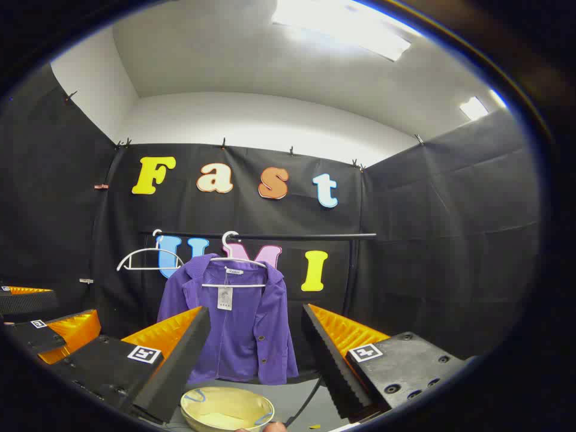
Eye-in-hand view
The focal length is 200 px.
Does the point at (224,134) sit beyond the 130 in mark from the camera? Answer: Nope.
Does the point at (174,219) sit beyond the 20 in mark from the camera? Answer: Yep.
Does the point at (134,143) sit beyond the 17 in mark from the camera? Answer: Yep.
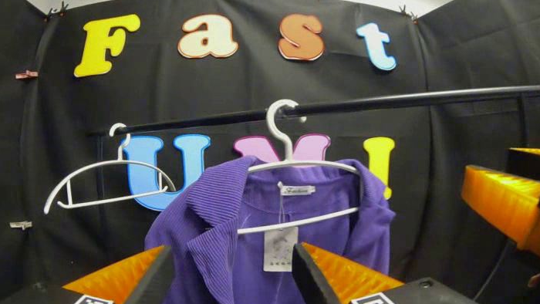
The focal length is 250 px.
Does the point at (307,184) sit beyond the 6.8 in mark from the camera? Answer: Yep.
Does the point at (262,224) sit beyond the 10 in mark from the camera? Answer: Yep.
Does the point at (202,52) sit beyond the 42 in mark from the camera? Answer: Nope.
